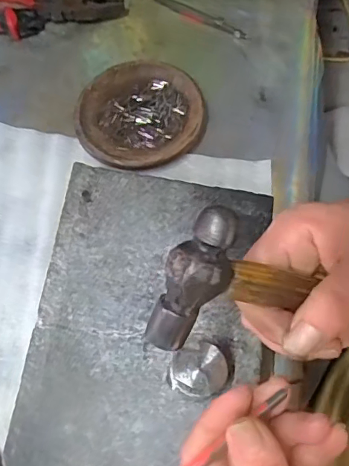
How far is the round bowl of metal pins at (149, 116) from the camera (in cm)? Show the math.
Edges: (76, 116), (207, 116)
Real size ≈ 11.9 cm
Apparent size = 207 - 76 = 131 px
Focal length ≈ 480 px
Depth = focal length · real size / apparent size = 480 · 11.9 / 131 = 43.6 cm
